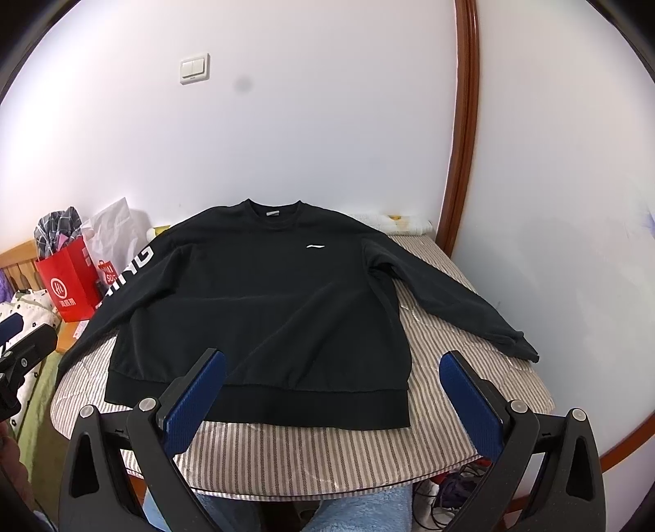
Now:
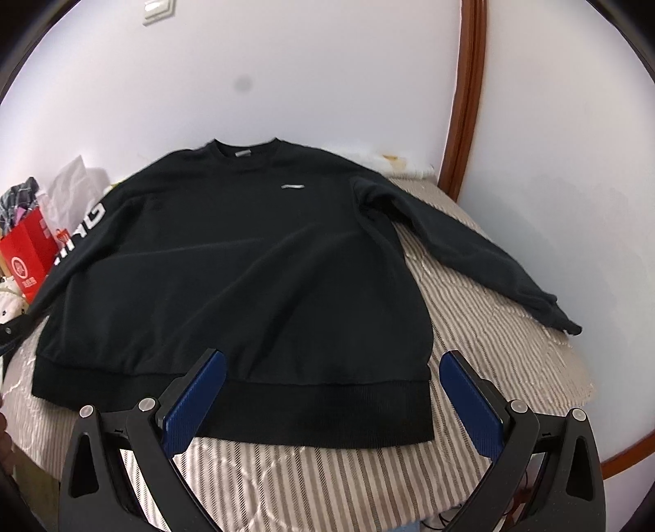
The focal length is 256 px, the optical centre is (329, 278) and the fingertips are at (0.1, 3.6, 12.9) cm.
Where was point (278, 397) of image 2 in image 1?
[312, 399]
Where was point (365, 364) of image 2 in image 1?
[367, 379]
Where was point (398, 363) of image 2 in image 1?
[389, 379]
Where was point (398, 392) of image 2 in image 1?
[388, 397]
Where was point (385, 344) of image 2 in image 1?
[381, 367]
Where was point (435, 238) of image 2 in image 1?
[425, 294]
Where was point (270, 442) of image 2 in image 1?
[307, 426]
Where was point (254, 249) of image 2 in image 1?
[290, 301]
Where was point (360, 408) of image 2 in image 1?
[364, 406]
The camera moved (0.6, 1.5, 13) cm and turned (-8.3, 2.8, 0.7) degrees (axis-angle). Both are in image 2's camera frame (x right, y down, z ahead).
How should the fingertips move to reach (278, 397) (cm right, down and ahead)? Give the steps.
In image 1: (312, 399)
Lens distortion: too large to triangulate
Depth by eye ≈ 17.9 cm
Right of the camera ≈ -3.9 cm
Down from the camera ≈ 9.1 cm
From the fingertips = (right, down, depth) - fingertips = (-3.9, 9.1, 17.9) - (0.1, 3.6, 12.9) = (-4.0, 5.5, 5.0) cm
Between the fingers? no
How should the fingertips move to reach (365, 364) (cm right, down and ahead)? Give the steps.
In image 1: (367, 379)
Lens distortion: too large to triangulate
Depth by eye ≈ 20.4 cm
Right of the camera ≈ 3.0 cm
Down from the camera ≈ 7.1 cm
From the fingertips = (right, down, depth) - fingertips = (3.0, 7.1, 20.4) - (0.1, 3.6, 12.9) = (2.9, 3.5, 7.5) cm
Between the fingers? no
